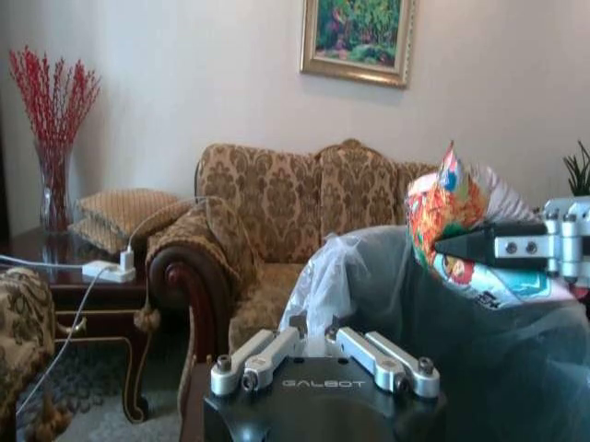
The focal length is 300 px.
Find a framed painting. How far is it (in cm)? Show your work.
Pixel: (357, 40)
Opposite edges: (302, 38), (412, 44)
Apparent span = √((412 − 302)² + (44 − 38)²) = 110 px
Real span ≈ 78.7 cm
Depth = focal length × real span ÷ apparent span = 300 × 78.7 ÷ 110 = 214.6 cm
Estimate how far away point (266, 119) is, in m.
2.01
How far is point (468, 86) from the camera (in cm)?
226.1
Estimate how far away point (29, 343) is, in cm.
65.7
